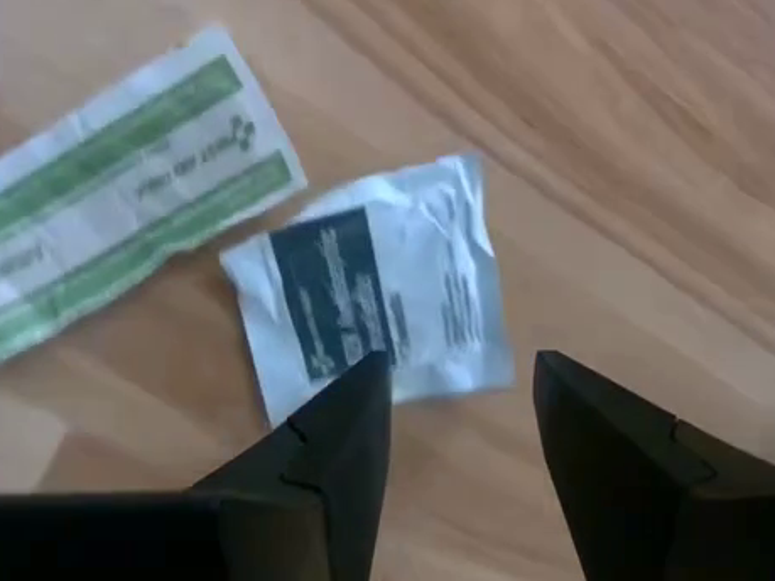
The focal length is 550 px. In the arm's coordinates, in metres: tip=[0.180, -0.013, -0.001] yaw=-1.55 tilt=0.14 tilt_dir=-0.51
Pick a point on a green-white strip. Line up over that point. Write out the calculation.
Green-white strip: pixel (73, 227)
Going straight down, the gripper lands at: (460, 341)
Offset right in the image ≈ -0.080 m
Offset up in the image ≈ 0.028 m
Image right, in the arm's axes = (cos(yaw), sin(yaw)) = (cos(-1.55), sin(-1.55)) = (0.021, -1.000)
Image up, in the arm's axes = (-sin(yaw), cos(yaw)) = (1.000, 0.021)
Move = offset right × image right + offset up × image up = -0.080 × (0.021, -1.000) + 0.028 × (1.000, 0.021) = (0.026, 0.081) m
New position = tip + move = (0.180, -0.013) + (0.026, 0.081) = (0.206, 0.068) m
Length of the move = √(0.026² + 0.081²) = 0.085 m
Lined up to begin with (within 0.02 m)? 0.085 ≥ 0.02, so no
